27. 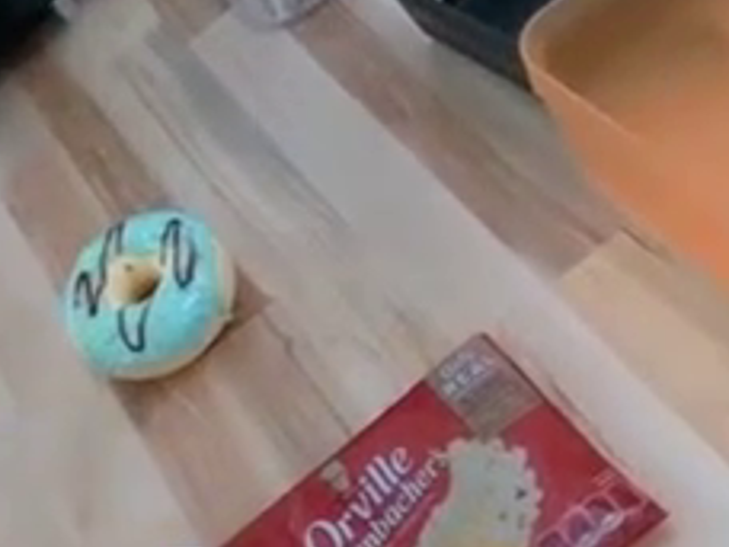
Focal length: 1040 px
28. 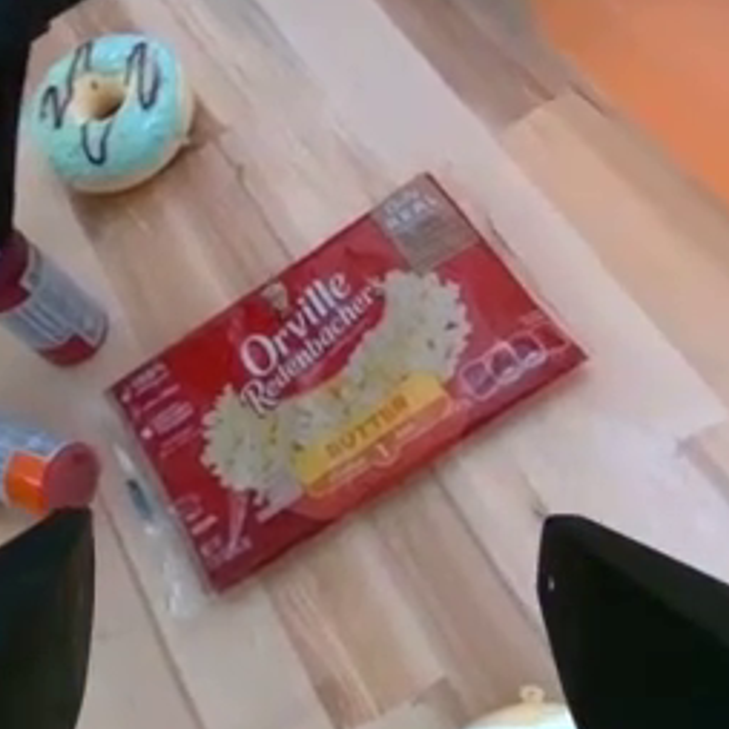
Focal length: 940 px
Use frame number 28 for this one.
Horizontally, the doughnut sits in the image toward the left.
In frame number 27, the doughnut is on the left.
